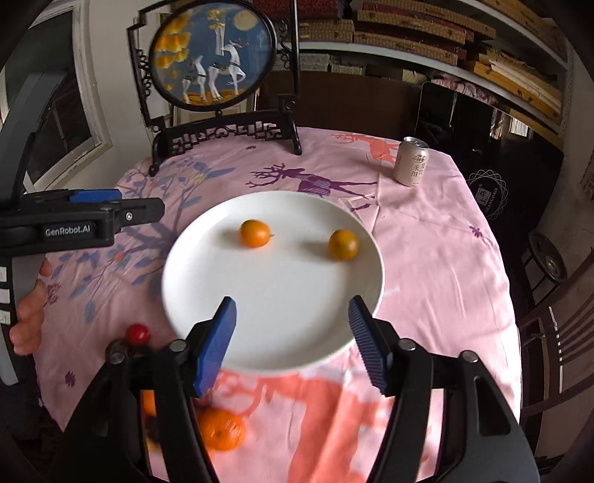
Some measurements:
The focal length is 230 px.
Which is more close to camera, pixel (290, 103) or the plate seen at (174, 290)? Answer in JSON.
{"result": "plate seen at (174, 290)"}
Which is farther out, the tangerine seen at (222, 429) or pixel (296, 163)? Answer in JSON.
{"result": "pixel (296, 163)"}
I'm wondering how far pixel (296, 163) is from the tangerine seen at (222, 429). Use centimetres. Answer in JSON.
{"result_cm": 47.3}
How far is pixel (437, 252) from where the picture was taken? Use centimetres. Answer in JSON.
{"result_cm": 29.1}
depth of pixel (394, 194)
Use centimetres. Answer in JSON.
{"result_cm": 39.3}
Report the depth value at pixel (238, 434). Use centimetres. Answer in JSON.
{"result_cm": 13.6}
What's the distance from my viewpoint to pixel (475, 137)? Use centimetres. Answer in JSON.
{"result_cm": 76.6}
